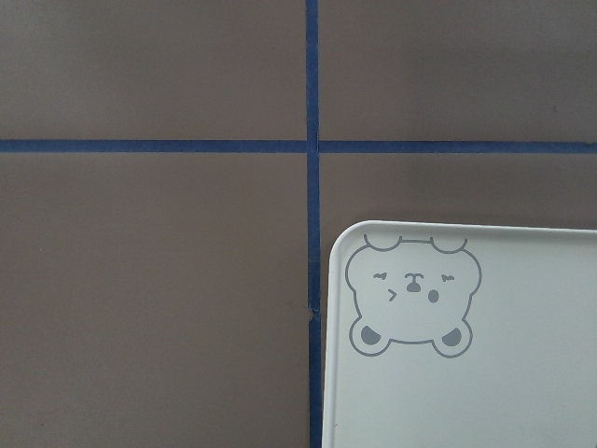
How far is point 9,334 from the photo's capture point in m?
0.339

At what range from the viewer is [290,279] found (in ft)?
1.159

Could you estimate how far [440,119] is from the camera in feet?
1.184

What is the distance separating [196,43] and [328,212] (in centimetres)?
17.3

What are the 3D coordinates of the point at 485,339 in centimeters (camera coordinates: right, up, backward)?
(15.5, -9.4, -36.0)

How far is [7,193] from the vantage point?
0.340m

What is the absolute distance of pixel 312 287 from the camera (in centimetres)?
35.4

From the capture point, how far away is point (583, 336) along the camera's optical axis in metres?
0.366

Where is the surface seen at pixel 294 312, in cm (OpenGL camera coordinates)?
(-0.4, -7.0, -35.3)

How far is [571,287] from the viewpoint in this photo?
14.41 inches

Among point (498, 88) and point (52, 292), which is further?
point (498, 88)

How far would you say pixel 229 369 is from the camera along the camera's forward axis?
350 mm

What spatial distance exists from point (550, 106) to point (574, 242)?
116 mm

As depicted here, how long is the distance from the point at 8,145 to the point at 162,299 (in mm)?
171

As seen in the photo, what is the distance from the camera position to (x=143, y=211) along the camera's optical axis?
13.63 inches

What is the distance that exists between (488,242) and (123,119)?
0.313 meters

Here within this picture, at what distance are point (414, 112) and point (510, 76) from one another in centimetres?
8.8

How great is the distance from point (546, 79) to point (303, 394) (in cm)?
33.2

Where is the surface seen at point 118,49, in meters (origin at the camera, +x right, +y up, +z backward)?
(-0.143, 0.141, -0.345)
